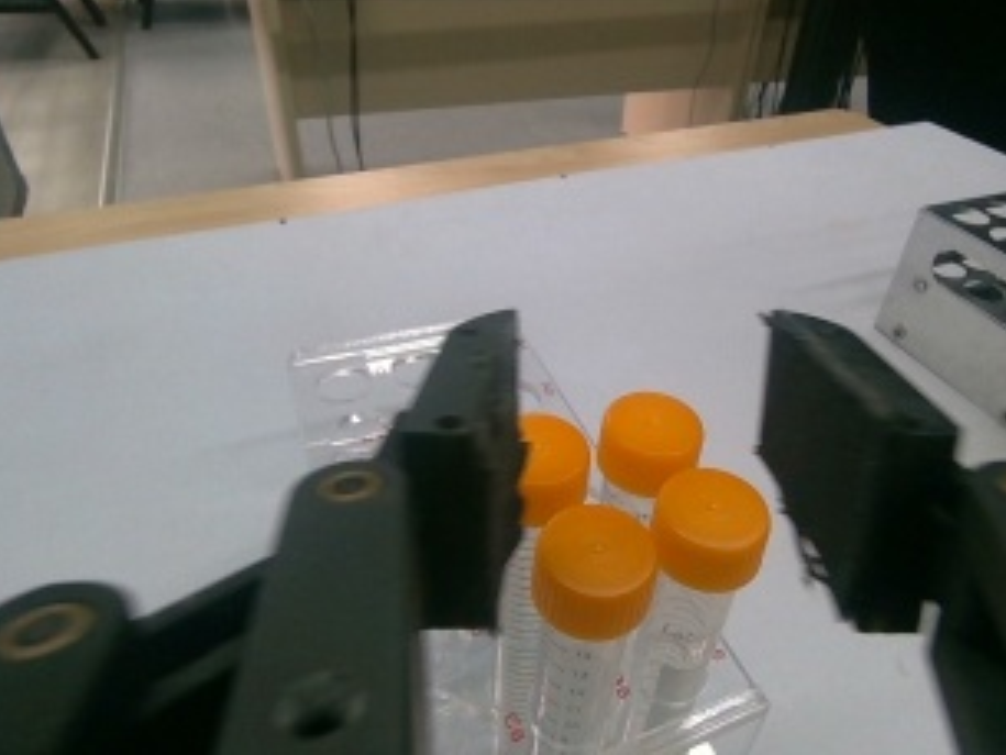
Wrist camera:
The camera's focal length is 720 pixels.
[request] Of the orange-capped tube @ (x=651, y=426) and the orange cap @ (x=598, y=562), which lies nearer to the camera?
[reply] the orange cap
